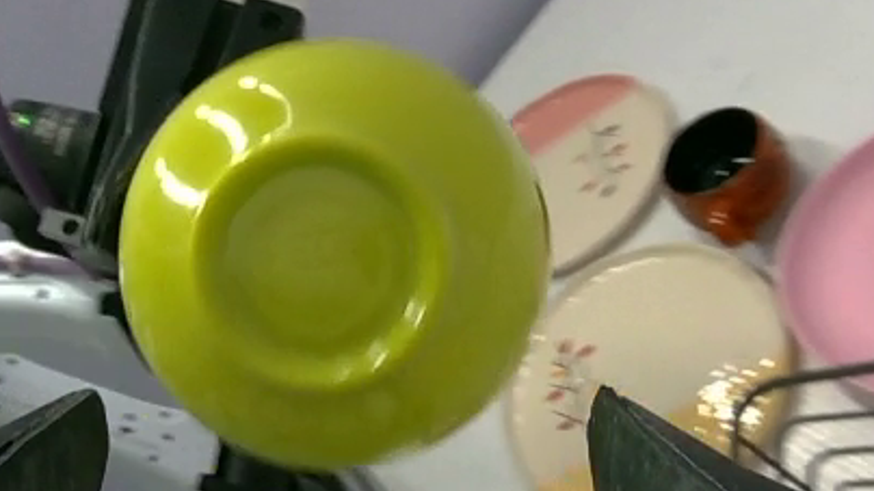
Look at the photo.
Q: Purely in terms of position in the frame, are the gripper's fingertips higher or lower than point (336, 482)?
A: Higher
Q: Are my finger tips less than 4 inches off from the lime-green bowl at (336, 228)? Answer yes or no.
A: Yes
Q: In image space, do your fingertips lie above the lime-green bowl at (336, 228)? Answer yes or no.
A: No
